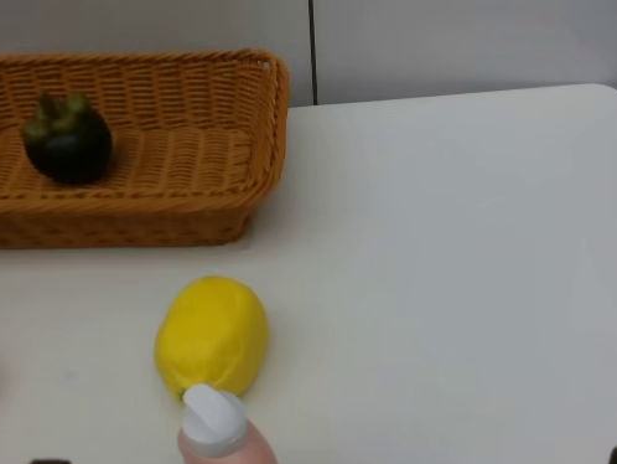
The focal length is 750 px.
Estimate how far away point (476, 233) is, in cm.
56.5
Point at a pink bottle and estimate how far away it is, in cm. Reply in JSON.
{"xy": [231, 459], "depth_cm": 33.0}
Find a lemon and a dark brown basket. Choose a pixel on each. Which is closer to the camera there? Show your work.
Lemon: pixel (211, 341), depth ≈ 43.5 cm
Dark brown basket: pixel (197, 120), depth ≈ 65.7 cm
Compare the depths: 43.5 < 65.7
Closer to the camera: lemon
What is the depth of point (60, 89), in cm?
64.1
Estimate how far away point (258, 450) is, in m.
0.337
